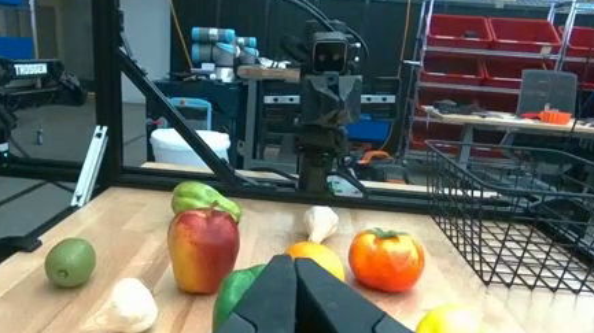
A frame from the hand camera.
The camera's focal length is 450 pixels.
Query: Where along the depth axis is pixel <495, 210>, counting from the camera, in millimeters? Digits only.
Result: 777
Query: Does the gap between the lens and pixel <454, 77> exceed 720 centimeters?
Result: No
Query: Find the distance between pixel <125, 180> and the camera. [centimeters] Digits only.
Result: 77.2
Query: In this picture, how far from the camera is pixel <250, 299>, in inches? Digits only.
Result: 3.1
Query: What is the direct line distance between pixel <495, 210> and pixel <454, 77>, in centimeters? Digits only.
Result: 359.9
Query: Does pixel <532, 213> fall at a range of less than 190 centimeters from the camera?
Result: Yes
